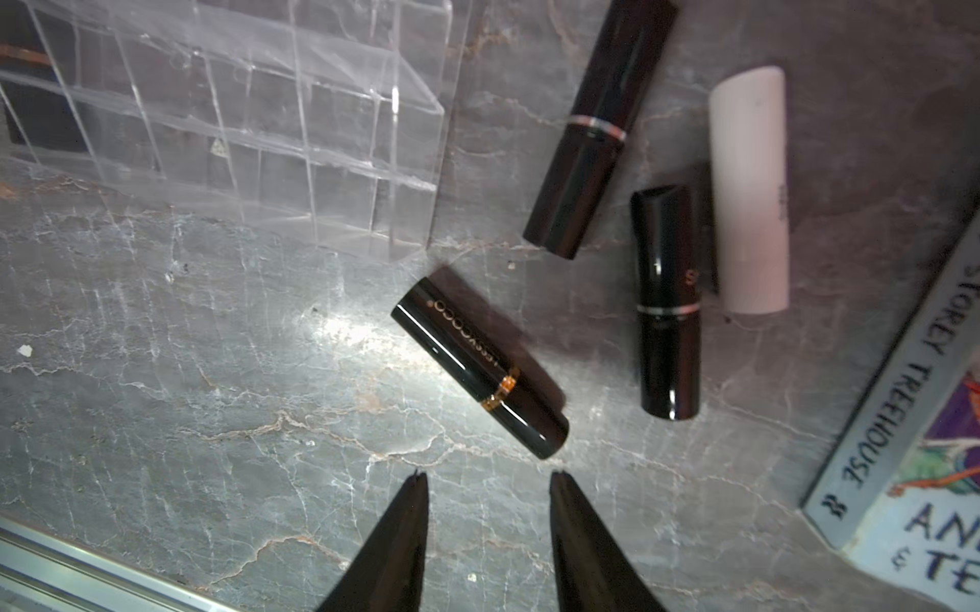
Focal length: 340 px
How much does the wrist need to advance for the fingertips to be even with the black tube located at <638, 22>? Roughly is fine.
Close to 6 cm.

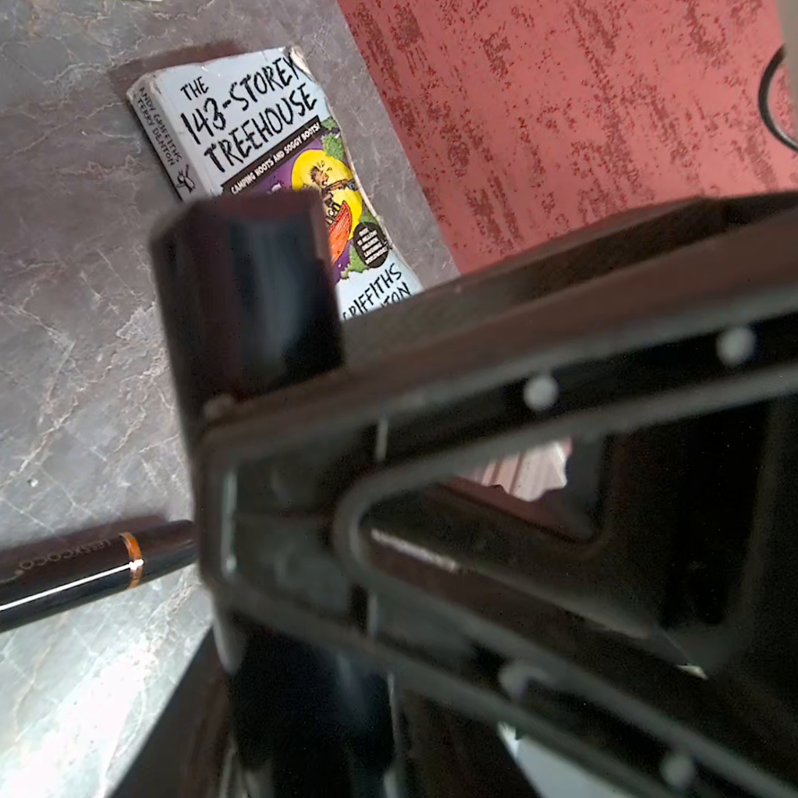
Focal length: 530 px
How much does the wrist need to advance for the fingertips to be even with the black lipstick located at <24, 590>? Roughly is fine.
Close to 6 cm.

